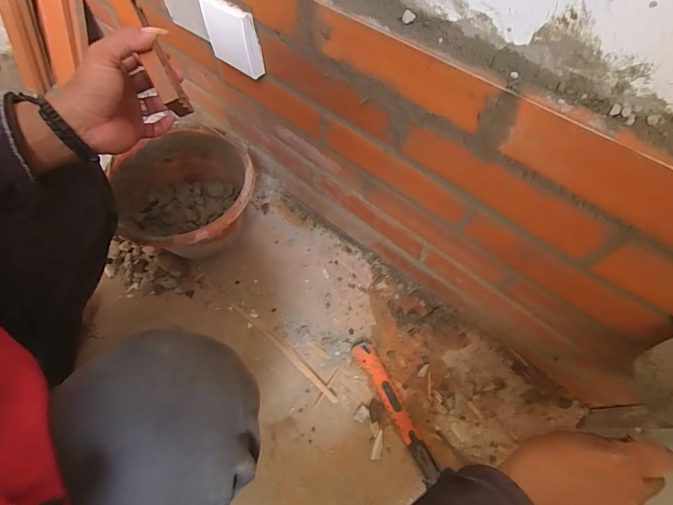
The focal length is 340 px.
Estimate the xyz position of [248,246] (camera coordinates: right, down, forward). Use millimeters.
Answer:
(-176, -12, 682)

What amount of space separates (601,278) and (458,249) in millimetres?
168

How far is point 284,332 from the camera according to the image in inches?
23.70

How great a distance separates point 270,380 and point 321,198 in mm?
342

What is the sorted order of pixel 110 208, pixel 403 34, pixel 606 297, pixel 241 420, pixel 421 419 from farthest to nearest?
pixel 421 419, pixel 110 208, pixel 606 297, pixel 403 34, pixel 241 420

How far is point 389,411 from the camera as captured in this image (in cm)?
52.4

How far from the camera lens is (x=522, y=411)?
53.6 centimetres

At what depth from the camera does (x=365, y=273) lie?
65.4 cm

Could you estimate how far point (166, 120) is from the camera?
41.9 centimetres

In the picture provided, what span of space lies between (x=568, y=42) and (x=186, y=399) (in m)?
0.381

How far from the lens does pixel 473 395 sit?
0.548 m

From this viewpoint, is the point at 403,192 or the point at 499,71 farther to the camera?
the point at 403,192

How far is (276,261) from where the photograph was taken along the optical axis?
2.205 ft

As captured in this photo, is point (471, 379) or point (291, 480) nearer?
point (291, 480)

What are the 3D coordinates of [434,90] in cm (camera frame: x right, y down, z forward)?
(9.9, -16.3, 34.5)

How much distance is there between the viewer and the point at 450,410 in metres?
0.540

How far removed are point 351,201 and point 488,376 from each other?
1.217 ft

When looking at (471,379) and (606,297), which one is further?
(471,379)

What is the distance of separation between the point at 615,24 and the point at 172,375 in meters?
0.387

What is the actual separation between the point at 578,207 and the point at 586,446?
21.0cm

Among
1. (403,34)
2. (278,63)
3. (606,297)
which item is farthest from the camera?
(278,63)

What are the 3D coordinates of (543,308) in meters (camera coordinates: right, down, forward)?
(0.270, 0.073, 0.451)

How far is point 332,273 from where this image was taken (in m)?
0.654
